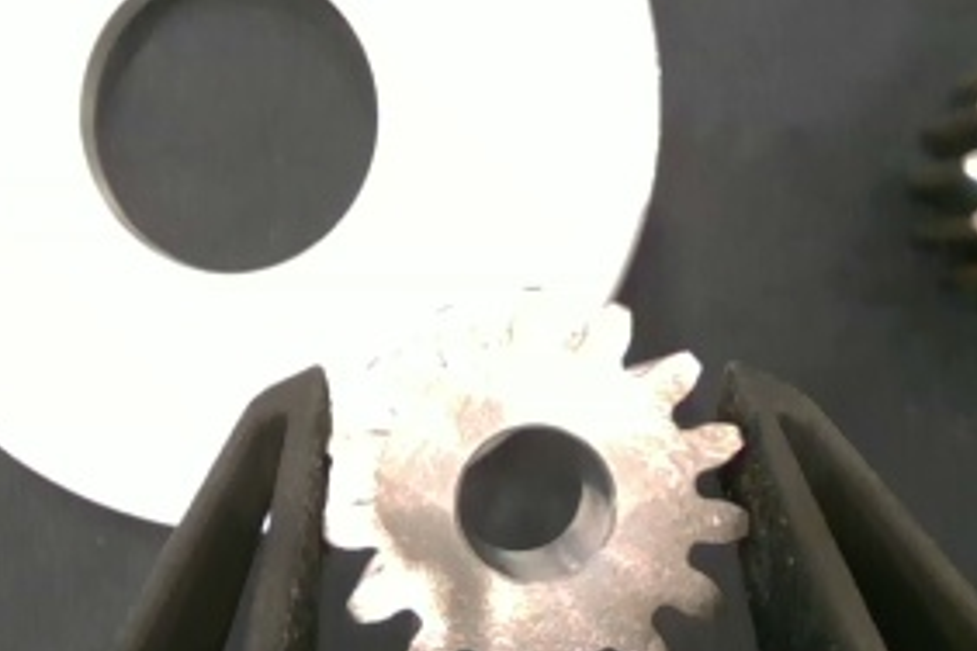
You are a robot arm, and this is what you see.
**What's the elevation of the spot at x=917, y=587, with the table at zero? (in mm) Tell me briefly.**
Relative to the table, the height of the spot at x=917, y=587 is 100 mm.

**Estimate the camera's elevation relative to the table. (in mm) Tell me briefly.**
The lens's height over the table is 193 mm.

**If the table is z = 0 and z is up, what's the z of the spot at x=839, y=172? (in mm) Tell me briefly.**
Relative to the table, the height of the spot at x=839, y=172 is 0 mm.

